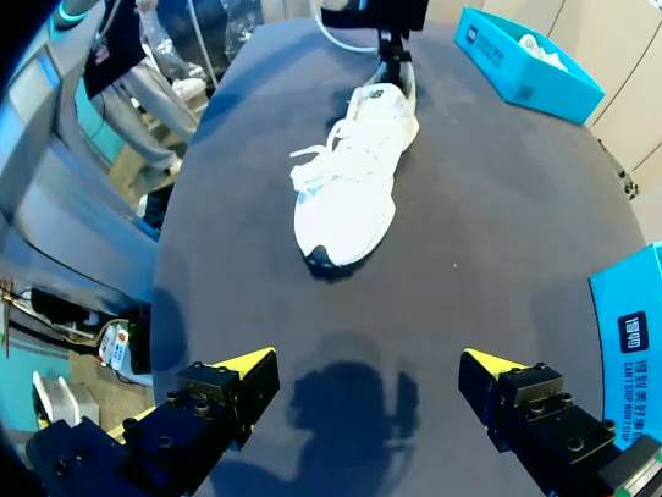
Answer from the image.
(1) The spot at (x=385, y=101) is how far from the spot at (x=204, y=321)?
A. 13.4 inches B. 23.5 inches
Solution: A
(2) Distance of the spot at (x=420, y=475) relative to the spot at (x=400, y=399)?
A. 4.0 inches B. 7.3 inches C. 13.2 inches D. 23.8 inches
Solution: A
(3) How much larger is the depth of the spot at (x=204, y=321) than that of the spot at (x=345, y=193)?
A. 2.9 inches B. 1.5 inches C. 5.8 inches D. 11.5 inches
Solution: B
